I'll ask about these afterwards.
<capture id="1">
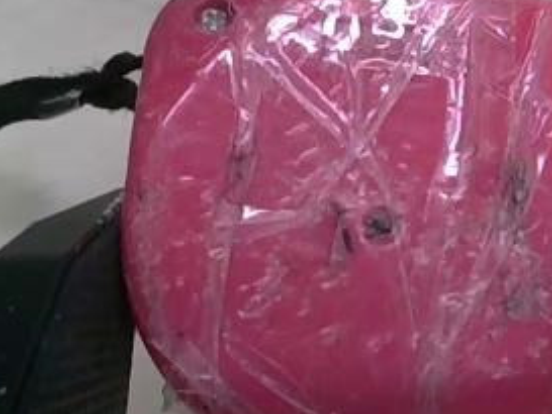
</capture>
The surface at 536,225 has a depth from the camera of 8.6 cm.
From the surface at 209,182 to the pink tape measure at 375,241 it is 1.9 cm.
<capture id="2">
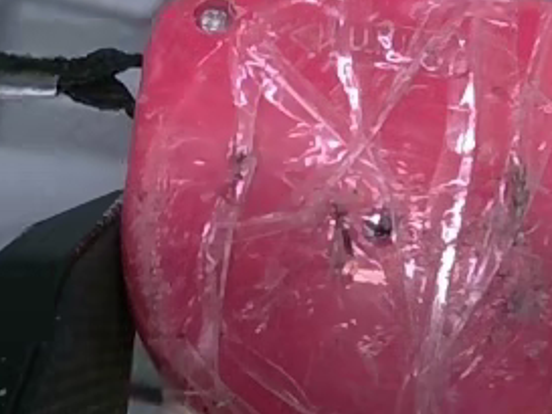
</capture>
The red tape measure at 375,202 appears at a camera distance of 8.3 cm.
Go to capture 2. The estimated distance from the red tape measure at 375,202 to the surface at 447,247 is 0.9 cm.
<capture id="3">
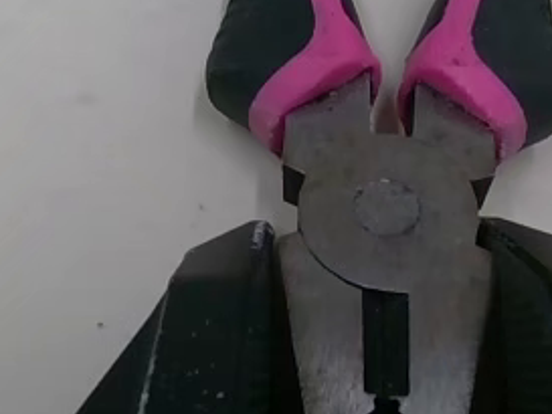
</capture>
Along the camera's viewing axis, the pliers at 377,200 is 9.0 cm out.
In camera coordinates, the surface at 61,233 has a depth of 10.9 cm.
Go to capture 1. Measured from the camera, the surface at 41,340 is 6.9 cm away.
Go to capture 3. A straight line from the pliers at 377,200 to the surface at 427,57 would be 2.3 cm long.
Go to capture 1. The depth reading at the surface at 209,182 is 8.7 cm.
